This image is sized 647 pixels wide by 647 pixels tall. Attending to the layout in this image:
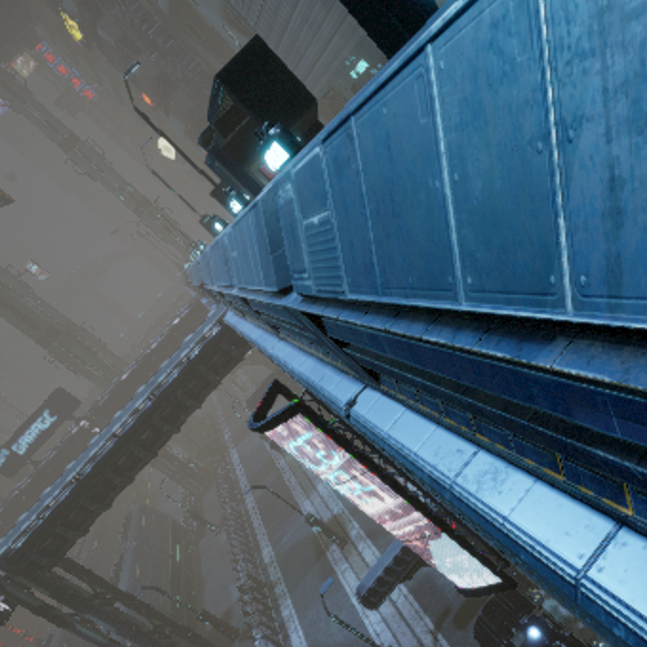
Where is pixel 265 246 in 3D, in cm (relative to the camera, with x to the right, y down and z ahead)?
(-54, -76, 661)

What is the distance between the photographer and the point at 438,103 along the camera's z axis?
2101mm

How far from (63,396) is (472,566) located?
38754 mm

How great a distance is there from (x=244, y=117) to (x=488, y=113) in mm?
13948

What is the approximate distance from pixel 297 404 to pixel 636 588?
9061 millimetres

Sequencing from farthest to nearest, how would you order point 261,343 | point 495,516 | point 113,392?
1. point 113,392
2. point 261,343
3. point 495,516

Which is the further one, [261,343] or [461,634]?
[461,634]

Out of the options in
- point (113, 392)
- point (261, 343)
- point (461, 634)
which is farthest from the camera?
point (113, 392)

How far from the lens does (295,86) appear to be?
12.0 m

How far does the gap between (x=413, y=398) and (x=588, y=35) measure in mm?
3741

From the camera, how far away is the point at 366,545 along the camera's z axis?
28133 mm

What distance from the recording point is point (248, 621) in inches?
1156

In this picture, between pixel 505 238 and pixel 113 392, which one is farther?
pixel 113 392

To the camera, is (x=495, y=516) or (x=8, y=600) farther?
(x=8, y=600)

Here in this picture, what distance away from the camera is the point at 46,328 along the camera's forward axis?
61668 mm

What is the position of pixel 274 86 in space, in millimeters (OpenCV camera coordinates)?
(-750, -4207, 11882)

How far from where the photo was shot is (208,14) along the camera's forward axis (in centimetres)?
3839

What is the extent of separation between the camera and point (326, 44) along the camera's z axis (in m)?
26.5

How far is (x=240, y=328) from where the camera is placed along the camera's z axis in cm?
1880

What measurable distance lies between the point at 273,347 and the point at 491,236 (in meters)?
11.1

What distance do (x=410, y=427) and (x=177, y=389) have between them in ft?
69.1

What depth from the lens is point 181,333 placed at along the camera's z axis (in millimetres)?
54515

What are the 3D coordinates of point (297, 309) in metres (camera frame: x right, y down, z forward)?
(-0.18, -0.10, 5.42)
